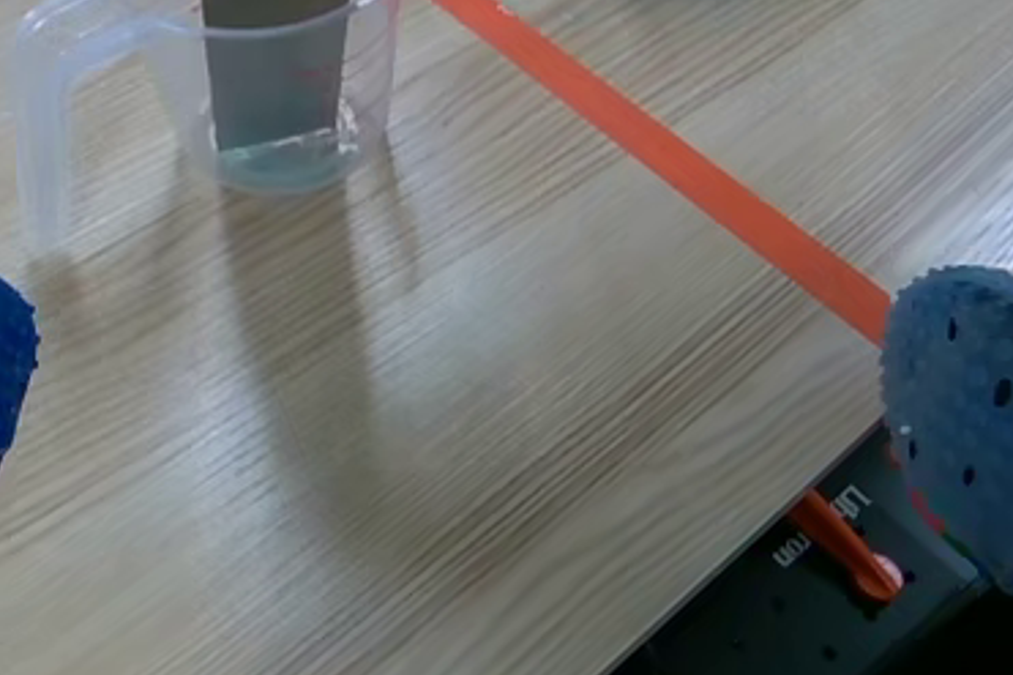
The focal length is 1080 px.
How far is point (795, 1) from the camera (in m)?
0.44
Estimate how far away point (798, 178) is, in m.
0.38
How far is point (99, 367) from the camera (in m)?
0.34
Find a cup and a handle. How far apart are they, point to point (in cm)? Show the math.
Cup: pixel (296, 94), depth: about 32.4 cm
Handle: pixel (77, 34), depth: about 31.5 cm
Difference across the image: about 6.6 cm
Depth difference = 32.4 - 31.5 = 0.9 cm
Straight-line distance = sqrt(difference across the image^2 + depth difference^2) = sqrt(6.6^2 + 0.9^2) = 6.7 cm
